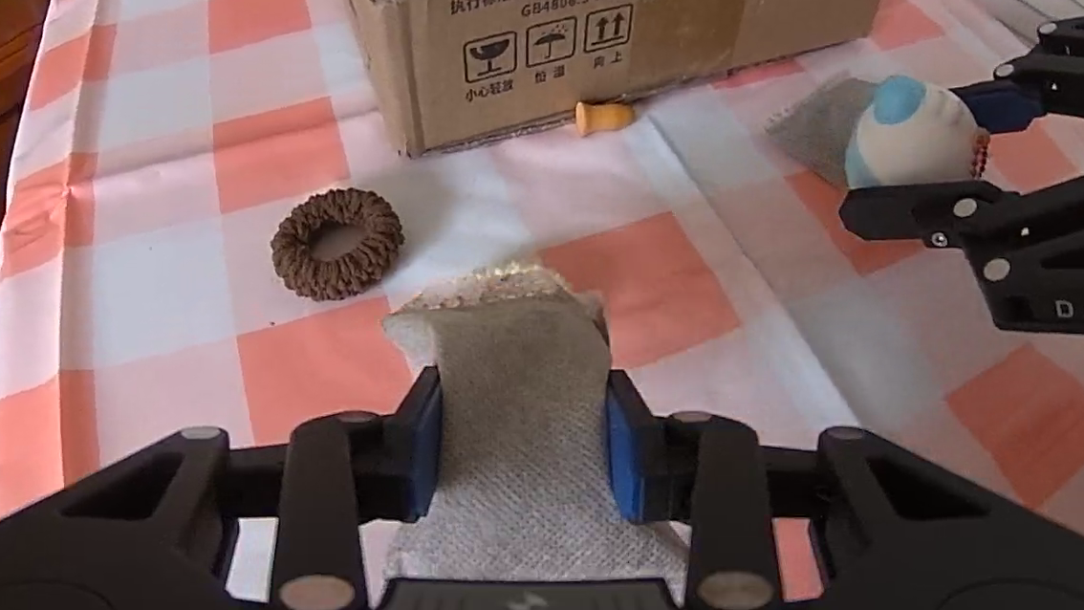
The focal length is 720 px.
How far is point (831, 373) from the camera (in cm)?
22.2
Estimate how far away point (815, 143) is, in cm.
28.2
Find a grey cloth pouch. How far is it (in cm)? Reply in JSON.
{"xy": [813, 132], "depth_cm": 28.3}
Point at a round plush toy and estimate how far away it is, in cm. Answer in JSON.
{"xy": [914, 132], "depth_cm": 19.1}
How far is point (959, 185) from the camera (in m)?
0.176
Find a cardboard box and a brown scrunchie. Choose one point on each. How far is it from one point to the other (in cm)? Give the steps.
Cardboard box: at (488, 54), depth ≈ 25.5 cm
Brown scrunchie: at (351, 274), depth ≈ 23.4 cm
Difference across the image ≈ 9.0 cm
Depth difference = 25.5 - 23.4 = 2.1 cm
Distance = sqrt(difference across the image^2 + depth difference^2) = sqrt(9.0^2 + 2.1^2) = 9.2 cm
